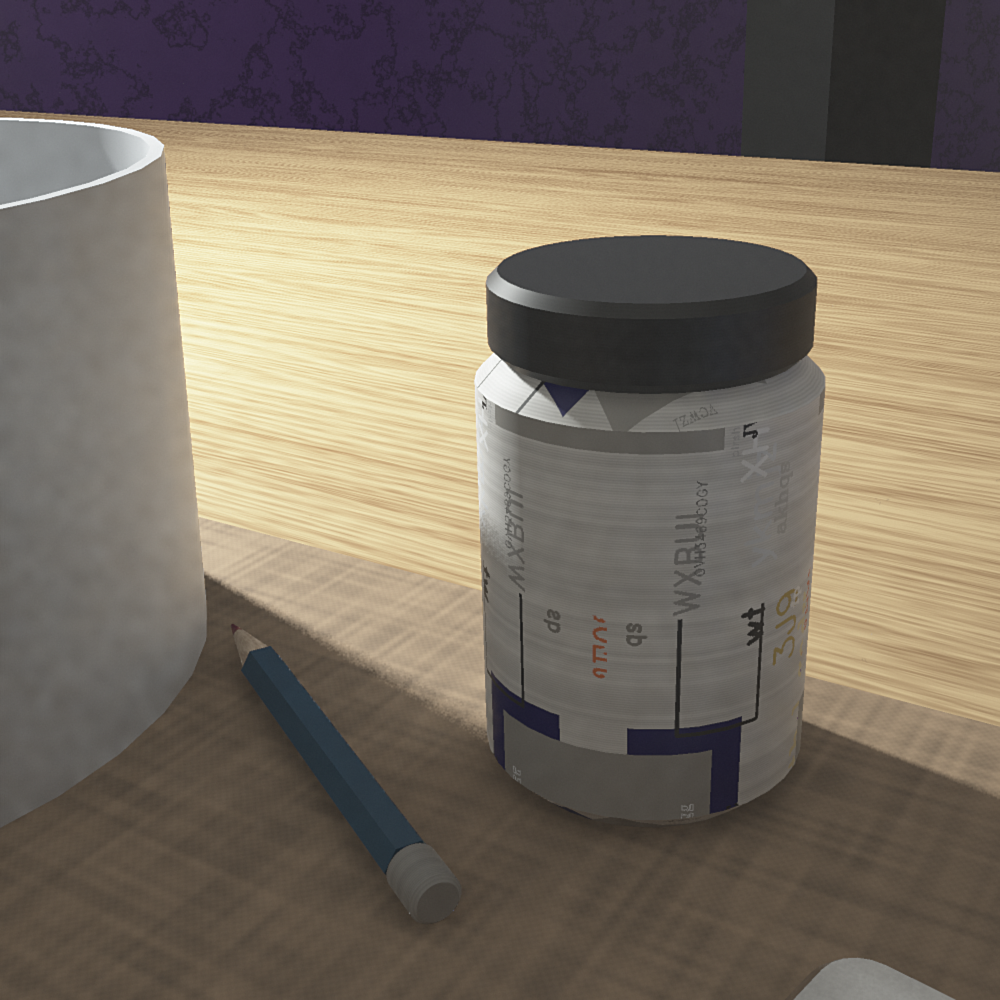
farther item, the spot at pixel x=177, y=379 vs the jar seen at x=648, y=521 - The spot at pixel x=177, y=379.
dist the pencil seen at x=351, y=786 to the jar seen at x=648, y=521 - 0.078 m.
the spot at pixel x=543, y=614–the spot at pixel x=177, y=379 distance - 0.110 m.
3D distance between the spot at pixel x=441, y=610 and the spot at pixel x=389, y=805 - 0.096 m.
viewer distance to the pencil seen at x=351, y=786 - 0.250 m.
